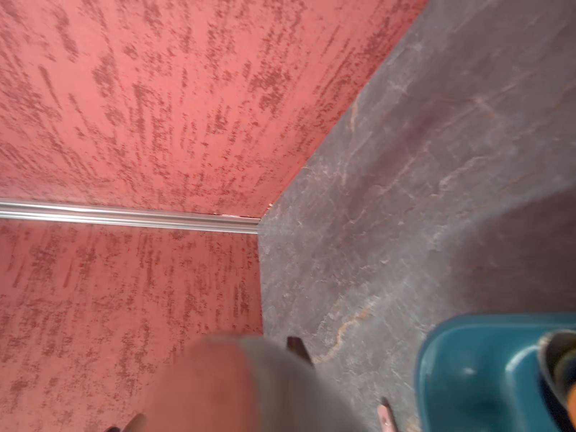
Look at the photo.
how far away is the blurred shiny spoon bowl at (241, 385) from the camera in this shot 6.9 centimetres
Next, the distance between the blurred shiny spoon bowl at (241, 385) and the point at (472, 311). 20.0 centimetres
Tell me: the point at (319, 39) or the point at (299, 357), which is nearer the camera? the point at (299, 357)
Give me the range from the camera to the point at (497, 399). 17.1 centimetres
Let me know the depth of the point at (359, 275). 30.9 centimetres
